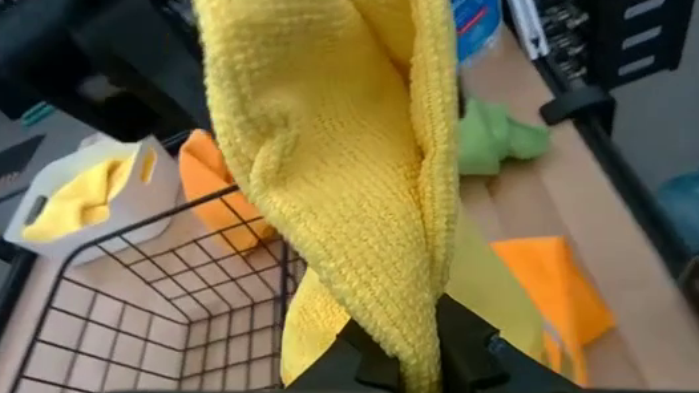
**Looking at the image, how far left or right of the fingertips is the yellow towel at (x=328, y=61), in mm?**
17 mm left.

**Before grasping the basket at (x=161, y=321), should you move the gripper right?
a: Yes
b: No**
b

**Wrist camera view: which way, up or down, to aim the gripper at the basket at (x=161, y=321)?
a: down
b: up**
a

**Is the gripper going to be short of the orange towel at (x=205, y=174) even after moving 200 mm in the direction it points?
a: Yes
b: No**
a

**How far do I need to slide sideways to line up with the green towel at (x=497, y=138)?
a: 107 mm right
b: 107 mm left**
a

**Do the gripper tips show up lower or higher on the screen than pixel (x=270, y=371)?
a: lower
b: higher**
b

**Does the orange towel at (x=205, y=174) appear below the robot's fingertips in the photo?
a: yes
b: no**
b

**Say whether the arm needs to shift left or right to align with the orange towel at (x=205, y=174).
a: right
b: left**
b

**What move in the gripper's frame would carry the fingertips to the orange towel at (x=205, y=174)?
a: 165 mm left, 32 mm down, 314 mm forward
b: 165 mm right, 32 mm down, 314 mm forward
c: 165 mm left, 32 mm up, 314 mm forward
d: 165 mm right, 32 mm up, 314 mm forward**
a

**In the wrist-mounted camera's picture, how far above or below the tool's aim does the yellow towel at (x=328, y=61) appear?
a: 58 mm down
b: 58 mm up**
b

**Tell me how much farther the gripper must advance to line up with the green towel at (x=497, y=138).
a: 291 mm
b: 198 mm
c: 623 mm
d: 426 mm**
a

